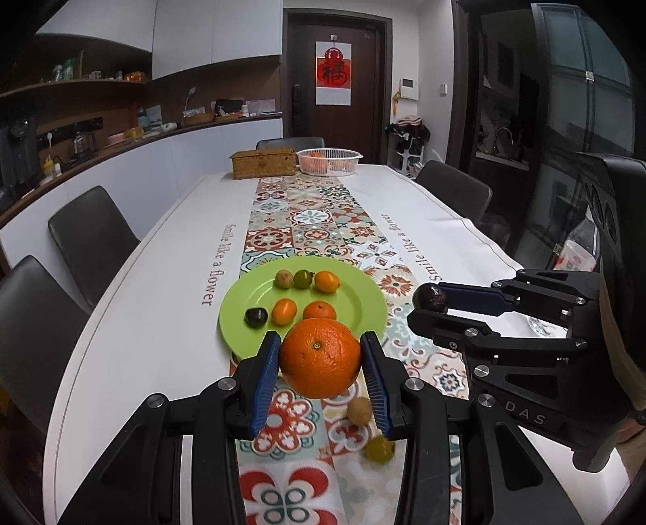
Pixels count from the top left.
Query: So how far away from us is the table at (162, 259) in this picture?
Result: around 447 millimetres
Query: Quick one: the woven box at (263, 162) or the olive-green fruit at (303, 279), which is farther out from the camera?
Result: the woven box
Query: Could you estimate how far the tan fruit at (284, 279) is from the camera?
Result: around 356 millimetres
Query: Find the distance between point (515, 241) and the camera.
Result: around 1181 millimetres
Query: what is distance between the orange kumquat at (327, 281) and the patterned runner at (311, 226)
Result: around 231 millimetres
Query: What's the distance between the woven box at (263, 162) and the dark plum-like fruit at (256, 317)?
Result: around 766 millimetres
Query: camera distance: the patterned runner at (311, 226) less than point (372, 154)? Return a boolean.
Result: true
